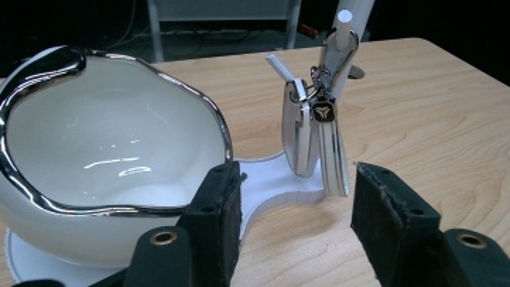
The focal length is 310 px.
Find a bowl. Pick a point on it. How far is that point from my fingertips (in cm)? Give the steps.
Where the fingertips would meet: at (296, 187), depth ≈ 11.2 cm
Bowl: at (102, 137), depth ≈ 21.7 cm
Ahead = object depth − fingertip depth = 21.7 − 11.2 = 10.5 cm
Right of the fingertips ≈ -12.8 cm
Down from the fingertips ≈ -2.9 cm
Total distance = √(ahead² + right² + down²) = √(10.5² + (-12.8)² + (-2.9)²) = 16.8 cm
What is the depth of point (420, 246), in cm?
7.4
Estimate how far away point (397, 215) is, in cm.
7.6
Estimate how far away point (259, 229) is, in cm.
24.9
